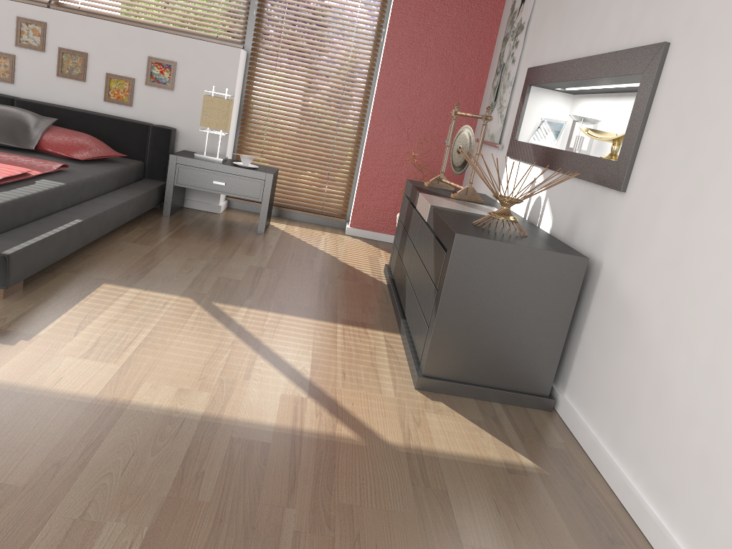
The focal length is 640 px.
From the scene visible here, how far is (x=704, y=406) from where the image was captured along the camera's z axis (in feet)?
5.31

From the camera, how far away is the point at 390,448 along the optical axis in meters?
1.93

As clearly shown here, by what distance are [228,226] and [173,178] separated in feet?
1.59

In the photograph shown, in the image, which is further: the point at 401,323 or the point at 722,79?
the point at 401,323

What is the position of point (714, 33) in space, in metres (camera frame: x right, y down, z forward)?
(1.03, -0.71, 1.88)

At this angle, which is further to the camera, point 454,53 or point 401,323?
point 454,53

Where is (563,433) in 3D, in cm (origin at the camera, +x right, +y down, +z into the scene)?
(70, 57, 226)

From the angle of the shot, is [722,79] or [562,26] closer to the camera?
[722,79]

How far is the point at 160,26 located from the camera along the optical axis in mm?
4702

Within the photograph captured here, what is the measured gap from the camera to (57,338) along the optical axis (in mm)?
2202

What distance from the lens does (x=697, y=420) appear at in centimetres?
163

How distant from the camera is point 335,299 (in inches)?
129

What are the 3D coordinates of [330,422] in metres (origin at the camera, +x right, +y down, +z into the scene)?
(-0.11, 0.47, 2.01)

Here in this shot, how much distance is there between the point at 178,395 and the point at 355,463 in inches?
23.7

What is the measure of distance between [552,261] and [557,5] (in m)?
1.80

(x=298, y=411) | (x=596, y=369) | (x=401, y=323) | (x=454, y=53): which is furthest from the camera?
(x=454, y=53)

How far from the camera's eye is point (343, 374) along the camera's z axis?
2.39 metres

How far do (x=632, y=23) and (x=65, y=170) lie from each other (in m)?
2.95

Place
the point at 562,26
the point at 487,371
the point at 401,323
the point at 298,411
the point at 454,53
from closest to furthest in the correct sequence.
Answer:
the point at 298,411, the point at 487,371, the point at 401,323, the point at 562,26, the point at 454,53

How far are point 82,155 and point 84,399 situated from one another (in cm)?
250

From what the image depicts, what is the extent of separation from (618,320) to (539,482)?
0.62 metres

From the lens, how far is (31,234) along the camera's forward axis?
268 centimetres

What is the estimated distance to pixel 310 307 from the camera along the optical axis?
3.08 metres
